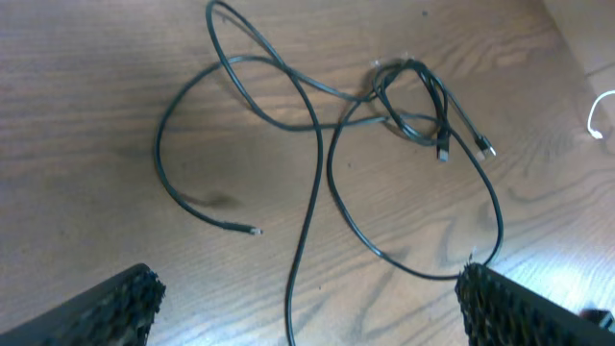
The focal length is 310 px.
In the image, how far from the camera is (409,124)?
40.3 cm

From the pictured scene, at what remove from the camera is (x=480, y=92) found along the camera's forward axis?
18.99 inches

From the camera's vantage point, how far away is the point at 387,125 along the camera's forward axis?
38.7cm

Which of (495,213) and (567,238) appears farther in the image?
(567,238)

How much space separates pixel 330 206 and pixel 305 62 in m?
0.170

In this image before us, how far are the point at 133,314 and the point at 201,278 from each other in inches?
7.34

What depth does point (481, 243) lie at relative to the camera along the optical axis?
1.293 feet

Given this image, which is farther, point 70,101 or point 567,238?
point 567,238

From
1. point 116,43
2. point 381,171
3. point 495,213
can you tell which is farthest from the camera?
point 495,213

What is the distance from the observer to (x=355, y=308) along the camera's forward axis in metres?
0.303

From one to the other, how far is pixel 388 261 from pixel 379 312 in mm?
52

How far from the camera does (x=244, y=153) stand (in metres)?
0.303

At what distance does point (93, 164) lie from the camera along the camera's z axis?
0.819ft

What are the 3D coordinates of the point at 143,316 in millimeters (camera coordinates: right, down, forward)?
(-47, 40, 87)

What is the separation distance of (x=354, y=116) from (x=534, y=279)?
32.8 cm

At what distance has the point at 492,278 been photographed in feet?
0.272

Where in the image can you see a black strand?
(288, 299)

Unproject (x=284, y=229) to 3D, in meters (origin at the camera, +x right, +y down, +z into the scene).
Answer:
(-0.023, 0.053, 0.298)
